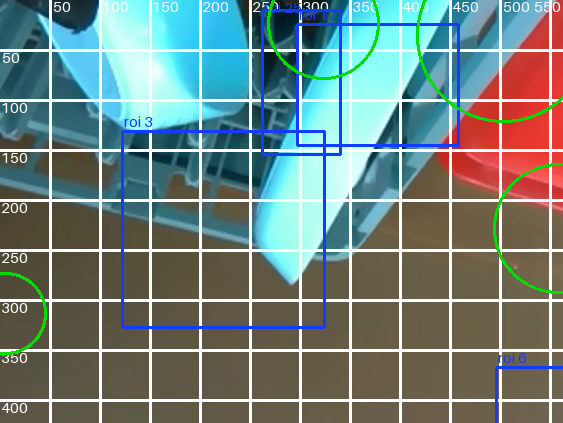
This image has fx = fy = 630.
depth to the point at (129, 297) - 58.4 cm
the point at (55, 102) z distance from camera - 32.7 cm
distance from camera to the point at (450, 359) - 59.9 cm
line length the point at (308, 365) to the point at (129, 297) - 16.8 cm
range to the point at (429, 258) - 63.9 cm
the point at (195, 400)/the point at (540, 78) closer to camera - the point at (540, 78)
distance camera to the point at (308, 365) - 58.0 cm
